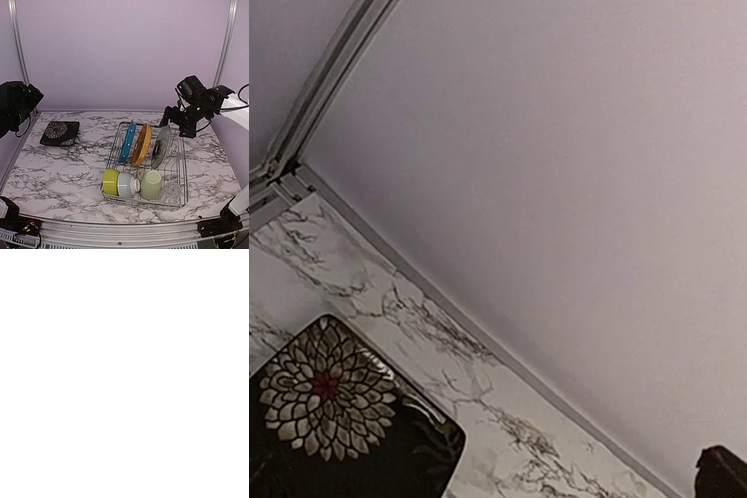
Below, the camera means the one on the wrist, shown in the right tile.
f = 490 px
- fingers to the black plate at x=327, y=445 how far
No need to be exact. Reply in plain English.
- Straight-line range from the fingertips to the black plate at x=327, y=445: 345 millimeters.
